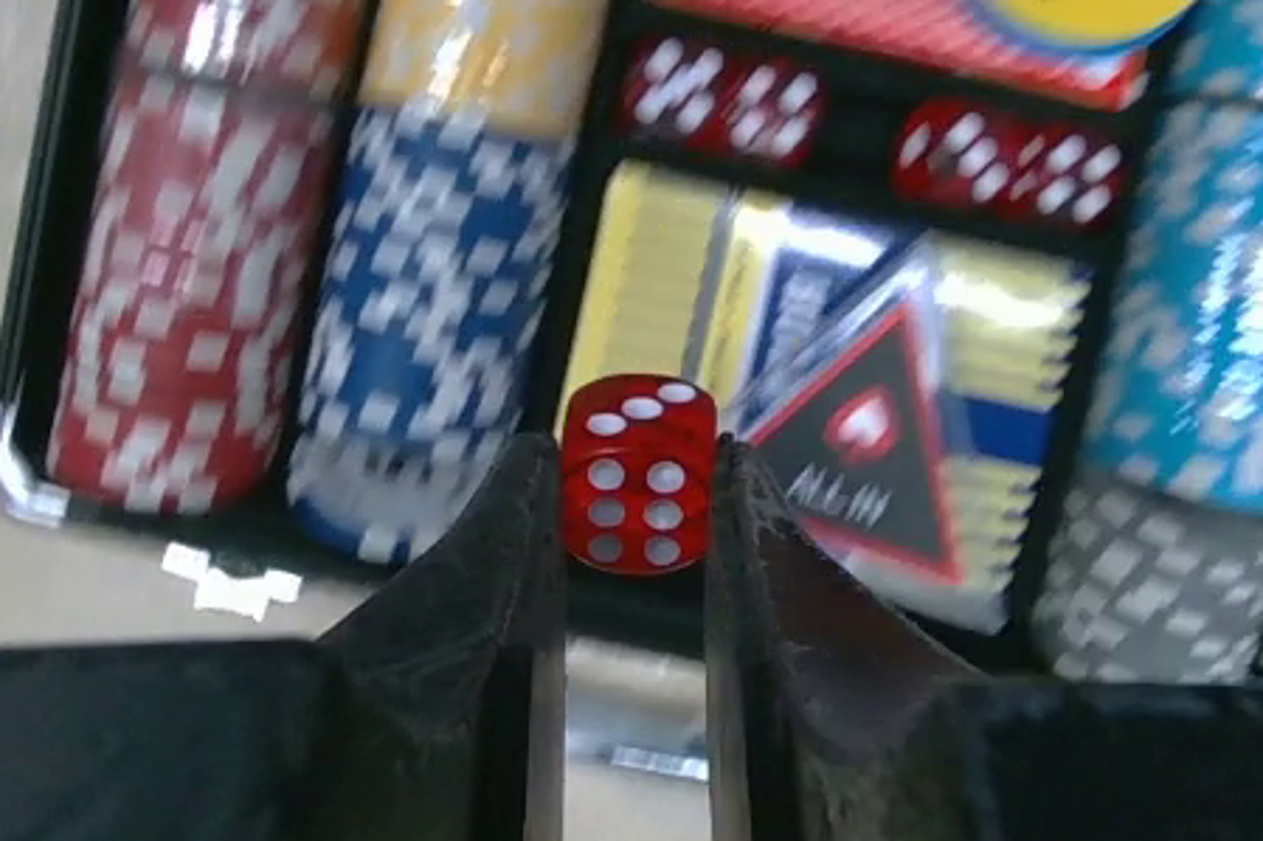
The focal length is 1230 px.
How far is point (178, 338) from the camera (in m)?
0.21
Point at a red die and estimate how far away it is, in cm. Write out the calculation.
Position in the image: (639, 471)
Opposite edges: (639, 375), (639, 575)
Size in pixels = 575 - 375 = 200 px
Real size ≈ 2.4 cm
Depth = focal length · real size / size in pixels = 1230 · 2.4 / 200 = 14.8 cm
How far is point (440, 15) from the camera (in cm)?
20.5
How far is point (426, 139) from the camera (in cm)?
20.6
